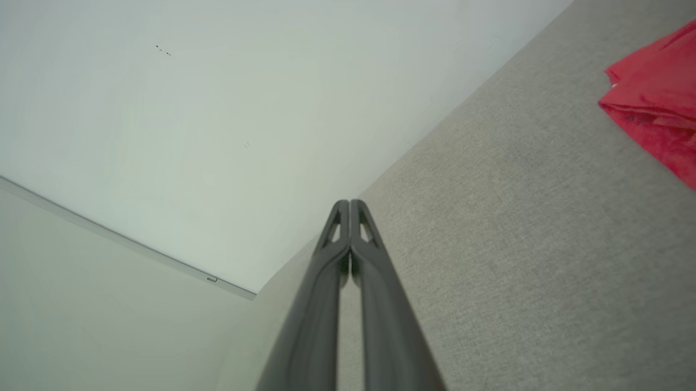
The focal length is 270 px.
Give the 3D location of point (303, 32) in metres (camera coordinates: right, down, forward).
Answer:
(-0.088, -0.322, 0.530)

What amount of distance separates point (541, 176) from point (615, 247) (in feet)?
0.254

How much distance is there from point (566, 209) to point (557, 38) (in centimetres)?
24.8

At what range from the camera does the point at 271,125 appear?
2.137ft

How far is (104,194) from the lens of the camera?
86.7 cm

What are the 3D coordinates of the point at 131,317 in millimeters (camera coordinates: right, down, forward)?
(-745, 436, 889)

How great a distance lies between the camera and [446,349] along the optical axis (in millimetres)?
200

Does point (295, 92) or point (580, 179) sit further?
point (295, 92)

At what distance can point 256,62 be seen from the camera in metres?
0.572

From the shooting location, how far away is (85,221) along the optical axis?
97.3 centimetres

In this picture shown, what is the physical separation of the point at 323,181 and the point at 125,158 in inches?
23.51

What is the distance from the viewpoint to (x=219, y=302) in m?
1.077

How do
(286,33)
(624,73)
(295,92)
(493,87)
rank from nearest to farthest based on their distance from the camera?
(624,73) < (493,87) < (286,33) < (295,92)

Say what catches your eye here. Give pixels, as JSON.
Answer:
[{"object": "garment", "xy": [657, 98]}]

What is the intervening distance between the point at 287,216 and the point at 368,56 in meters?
0.507

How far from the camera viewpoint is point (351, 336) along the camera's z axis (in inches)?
11.66

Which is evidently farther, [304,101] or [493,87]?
[304,101]

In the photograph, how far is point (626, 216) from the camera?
153 millimetres
